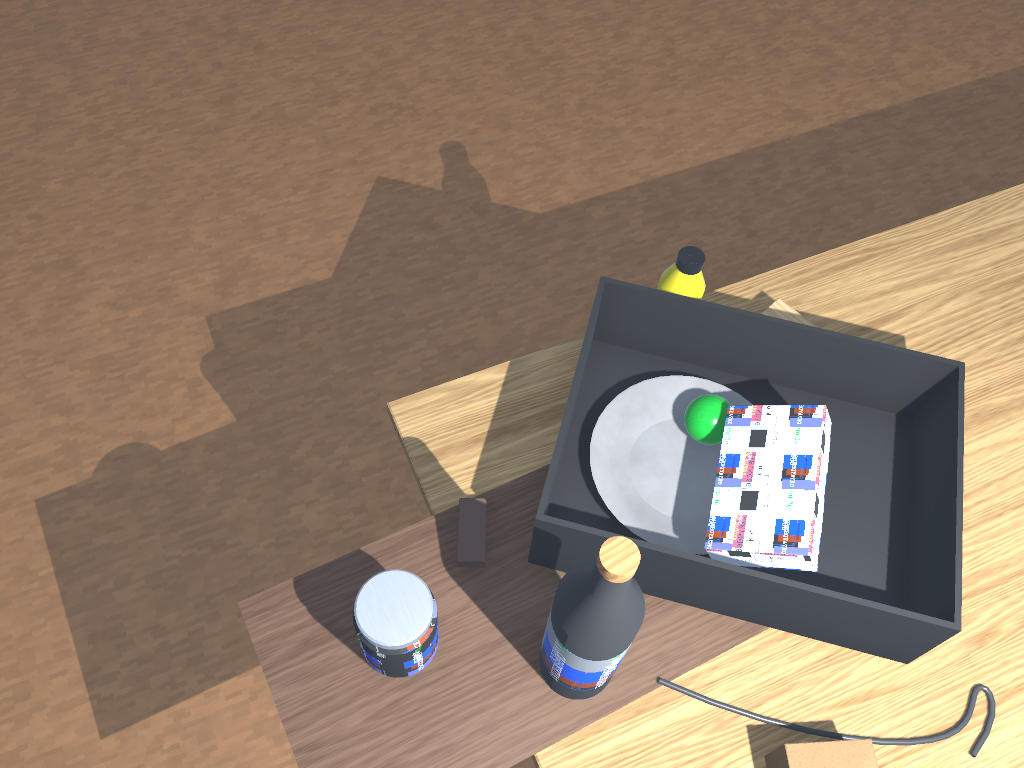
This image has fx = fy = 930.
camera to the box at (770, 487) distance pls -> 93.5 cm
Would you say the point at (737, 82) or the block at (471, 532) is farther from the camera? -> the point at (737, 82)
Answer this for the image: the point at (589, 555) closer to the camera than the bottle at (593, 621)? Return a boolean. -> false
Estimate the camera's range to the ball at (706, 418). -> 102.0 cm
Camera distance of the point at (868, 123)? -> 250.1 cm
